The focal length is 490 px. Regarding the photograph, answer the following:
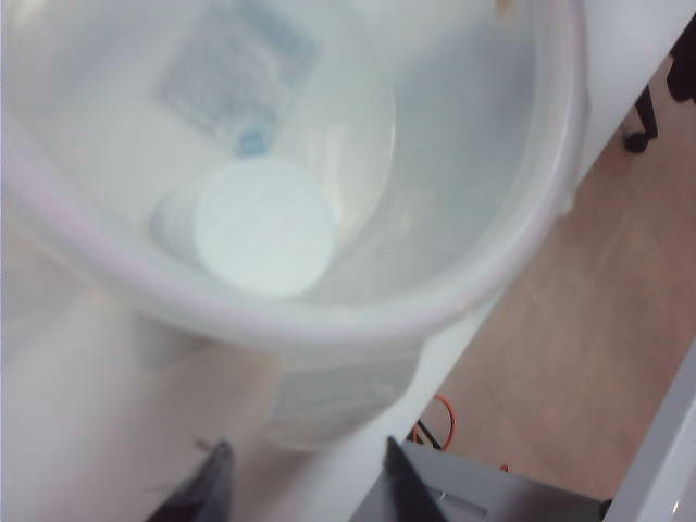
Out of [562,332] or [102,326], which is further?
[562,332]

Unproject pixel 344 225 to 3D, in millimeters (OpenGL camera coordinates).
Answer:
(-5, 15, -195)

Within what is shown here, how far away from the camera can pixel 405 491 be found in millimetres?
80

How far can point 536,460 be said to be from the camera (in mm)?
1370

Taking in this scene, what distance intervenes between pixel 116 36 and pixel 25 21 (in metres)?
0.02

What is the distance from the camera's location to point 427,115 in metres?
0.22

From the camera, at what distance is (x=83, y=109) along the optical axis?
146 millimetres

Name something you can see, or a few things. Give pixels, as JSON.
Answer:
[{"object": "orange cable", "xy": [452, 423]}]

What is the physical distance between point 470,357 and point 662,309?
96.8 centimetres

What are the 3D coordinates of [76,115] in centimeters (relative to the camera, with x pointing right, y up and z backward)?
(-8.2, 4.3, -14.5)

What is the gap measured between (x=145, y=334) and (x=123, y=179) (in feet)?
0.16

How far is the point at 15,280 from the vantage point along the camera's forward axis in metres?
0.14

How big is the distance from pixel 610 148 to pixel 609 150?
0.035ft

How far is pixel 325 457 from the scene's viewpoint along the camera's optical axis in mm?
190

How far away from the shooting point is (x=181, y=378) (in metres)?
0.16

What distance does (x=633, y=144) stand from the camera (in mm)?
1685

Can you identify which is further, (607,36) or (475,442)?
(475,442)

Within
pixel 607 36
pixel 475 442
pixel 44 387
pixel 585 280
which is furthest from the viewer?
pixel 585 280
